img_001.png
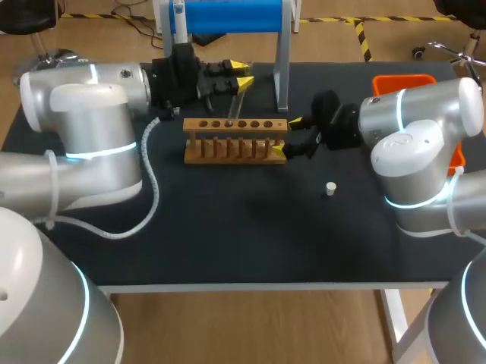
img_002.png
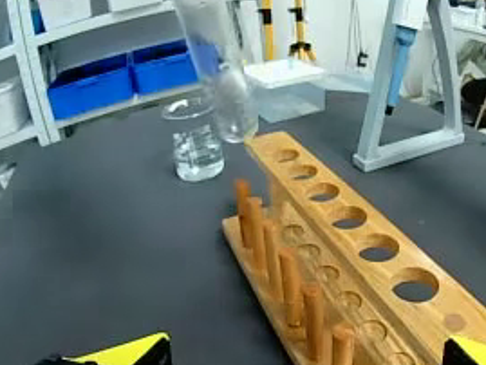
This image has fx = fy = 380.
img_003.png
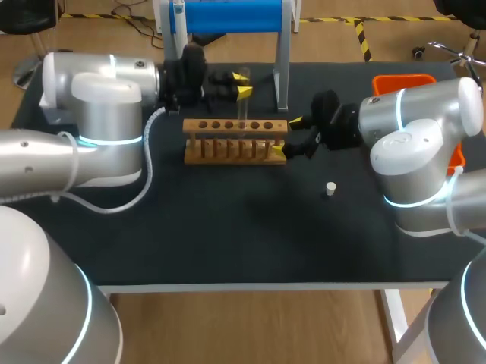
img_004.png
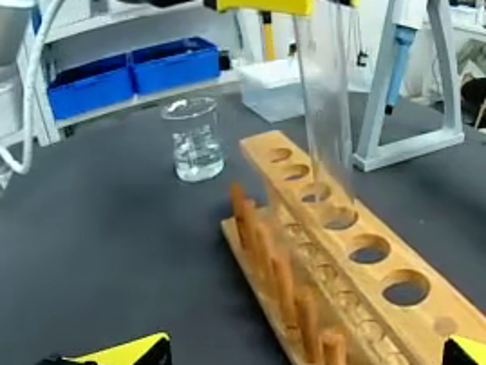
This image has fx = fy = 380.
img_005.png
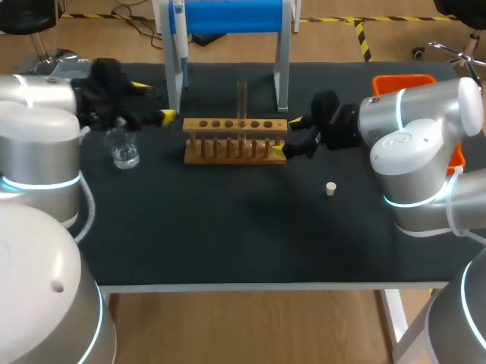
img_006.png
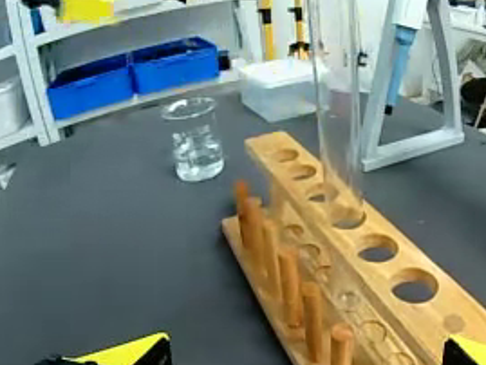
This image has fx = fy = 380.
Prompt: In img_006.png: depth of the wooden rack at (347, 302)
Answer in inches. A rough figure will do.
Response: The wooden rack at (347, 302) is at a depth of 9 inches.

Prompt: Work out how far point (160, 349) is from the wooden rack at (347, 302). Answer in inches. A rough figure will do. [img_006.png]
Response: The segment joining point (160, 349) and the wooden rack at (347, 302) has a length of 7 inches.

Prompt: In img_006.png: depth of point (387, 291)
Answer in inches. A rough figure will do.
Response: Looking through the camera, point (387, 291) is about 6 inches away.

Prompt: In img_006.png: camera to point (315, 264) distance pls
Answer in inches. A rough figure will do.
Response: The distance between the lens and point (315, 264) is 11 inches.

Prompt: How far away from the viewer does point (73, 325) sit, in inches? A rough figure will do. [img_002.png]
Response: The distance from the camera to point (73, 325) is 11 inches.

